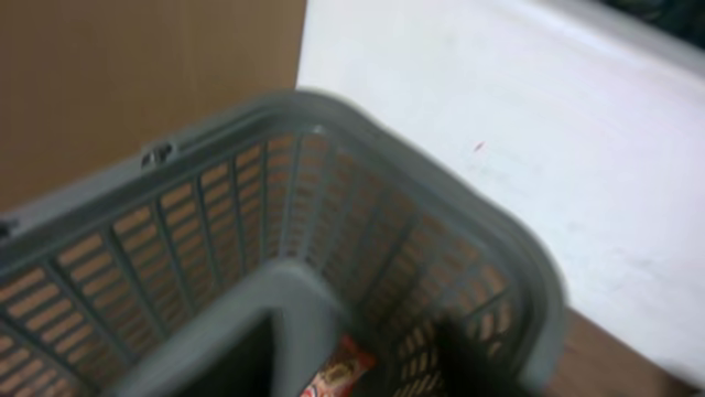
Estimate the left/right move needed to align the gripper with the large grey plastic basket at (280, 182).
8 centimeters left or so.
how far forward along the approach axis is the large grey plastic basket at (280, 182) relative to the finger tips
Something like 28 centimeters.
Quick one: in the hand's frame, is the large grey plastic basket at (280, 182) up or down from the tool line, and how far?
You'd move 8 centimeters down.
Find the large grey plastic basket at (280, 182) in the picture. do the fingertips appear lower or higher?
In the picture, the fingertips appear lower than the large grey plastic basket at (280, 182).
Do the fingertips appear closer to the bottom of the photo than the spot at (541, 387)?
No.
